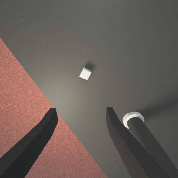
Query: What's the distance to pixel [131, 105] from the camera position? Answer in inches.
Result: 14.8
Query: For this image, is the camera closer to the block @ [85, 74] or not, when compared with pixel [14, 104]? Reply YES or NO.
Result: YES
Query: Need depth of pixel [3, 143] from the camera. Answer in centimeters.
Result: 187.5
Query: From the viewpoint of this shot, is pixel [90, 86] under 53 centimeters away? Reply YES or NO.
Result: YES
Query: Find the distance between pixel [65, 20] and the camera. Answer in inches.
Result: 9.9
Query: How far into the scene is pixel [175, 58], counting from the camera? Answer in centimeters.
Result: 29.4
